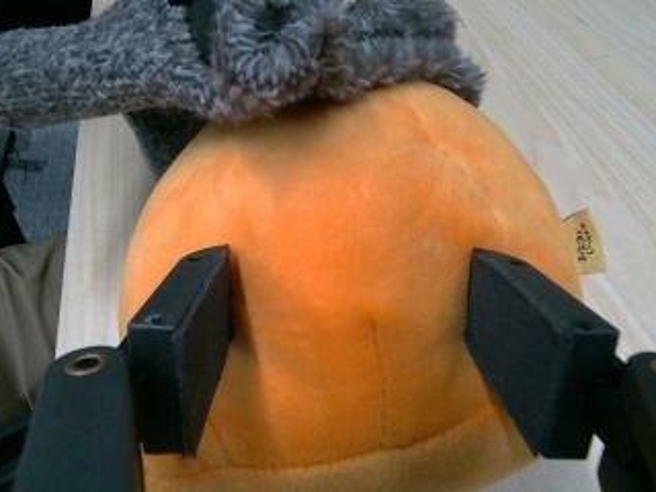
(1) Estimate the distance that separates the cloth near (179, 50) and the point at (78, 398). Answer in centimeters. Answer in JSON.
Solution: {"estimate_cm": 8.5}
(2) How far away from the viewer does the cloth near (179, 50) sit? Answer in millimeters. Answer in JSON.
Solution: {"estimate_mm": 107}
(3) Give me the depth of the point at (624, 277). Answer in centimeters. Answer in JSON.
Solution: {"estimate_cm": 19.6}
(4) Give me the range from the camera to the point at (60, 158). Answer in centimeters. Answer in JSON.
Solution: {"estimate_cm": 118.7}
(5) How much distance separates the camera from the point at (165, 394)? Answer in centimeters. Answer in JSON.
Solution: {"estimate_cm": 6.4}
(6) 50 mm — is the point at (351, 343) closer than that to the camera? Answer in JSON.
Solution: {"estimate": false}
